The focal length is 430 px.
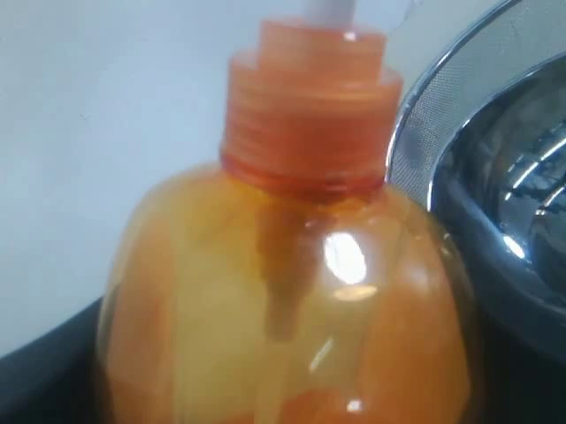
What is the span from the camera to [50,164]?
13.71 inches
